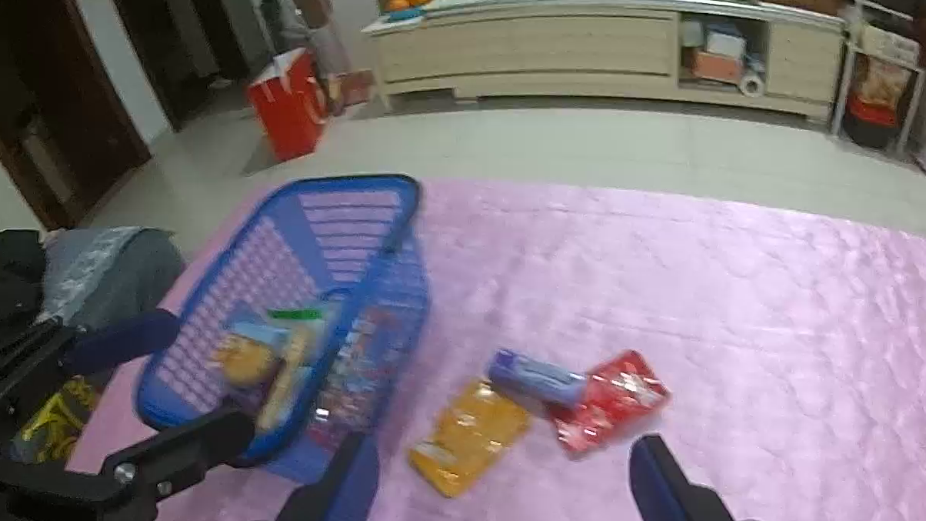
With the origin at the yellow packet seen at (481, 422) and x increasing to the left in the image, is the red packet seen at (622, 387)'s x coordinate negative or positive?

negative

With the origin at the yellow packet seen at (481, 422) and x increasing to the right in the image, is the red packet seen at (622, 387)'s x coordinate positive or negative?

positive

